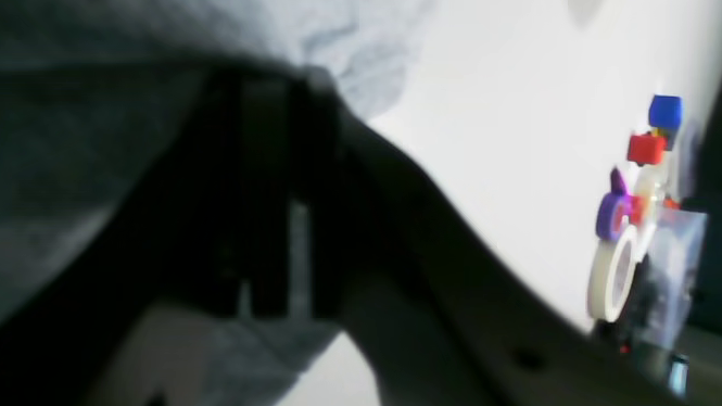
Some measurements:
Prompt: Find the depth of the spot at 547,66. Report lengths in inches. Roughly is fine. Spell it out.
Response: Eighteen inches

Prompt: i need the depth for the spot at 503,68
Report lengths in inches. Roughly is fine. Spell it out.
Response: Fifteen inches

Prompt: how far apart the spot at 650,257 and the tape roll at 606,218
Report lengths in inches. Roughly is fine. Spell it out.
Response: Eight inches

